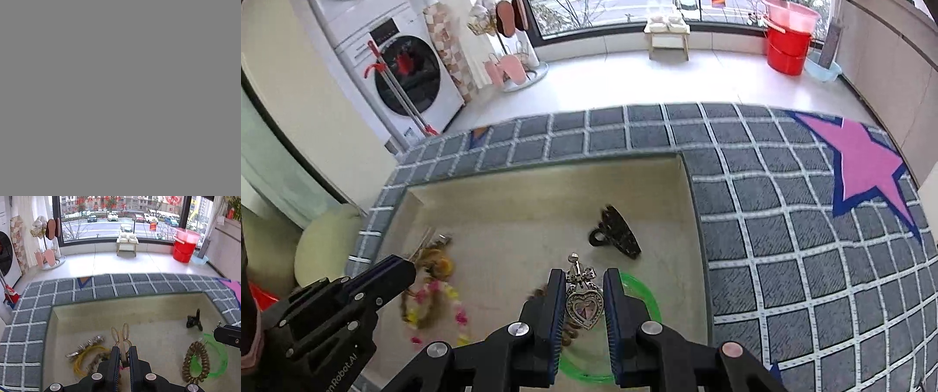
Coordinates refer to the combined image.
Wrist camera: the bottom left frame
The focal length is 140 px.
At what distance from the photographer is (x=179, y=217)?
1.638 metres

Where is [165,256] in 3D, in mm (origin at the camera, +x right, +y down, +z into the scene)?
(653, -574, 1850)

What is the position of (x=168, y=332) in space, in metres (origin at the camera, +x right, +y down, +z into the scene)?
(0.077, 0.059, 0.199)

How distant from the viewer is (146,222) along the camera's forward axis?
5.609 ft

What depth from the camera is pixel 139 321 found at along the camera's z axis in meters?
0.215

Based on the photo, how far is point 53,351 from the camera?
0.160 m

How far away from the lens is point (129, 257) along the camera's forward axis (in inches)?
67.51

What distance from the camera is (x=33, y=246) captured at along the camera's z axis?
4.545 ft

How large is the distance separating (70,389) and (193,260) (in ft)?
6.903

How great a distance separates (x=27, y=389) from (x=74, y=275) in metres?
1.335

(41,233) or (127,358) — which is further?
(41,233)

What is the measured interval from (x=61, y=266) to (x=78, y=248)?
15.73 inches

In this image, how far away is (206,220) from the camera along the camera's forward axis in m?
1.600

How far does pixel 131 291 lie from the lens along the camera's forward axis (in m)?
0.279

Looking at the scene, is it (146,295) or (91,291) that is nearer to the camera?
(146,295)

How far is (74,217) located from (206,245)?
1915mm

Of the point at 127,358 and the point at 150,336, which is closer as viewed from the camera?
the point at 127,358
